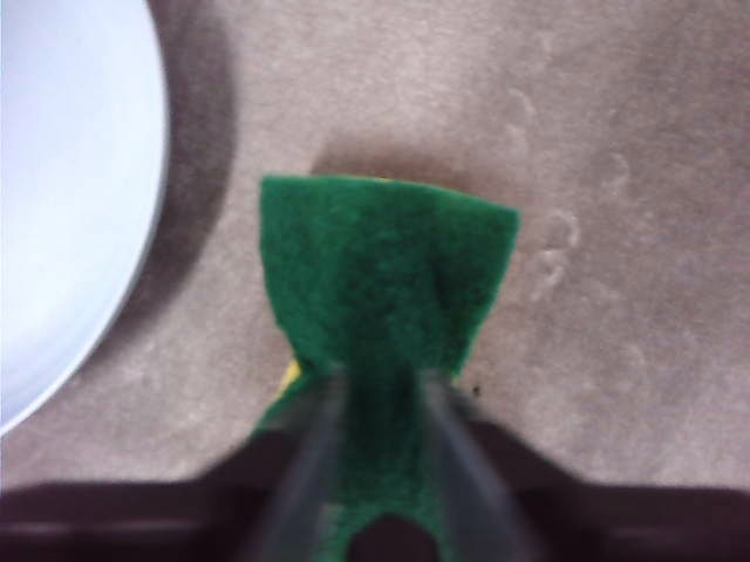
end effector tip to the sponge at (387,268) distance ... 1 in
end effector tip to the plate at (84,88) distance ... 5 in
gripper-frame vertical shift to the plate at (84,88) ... up by 3 in
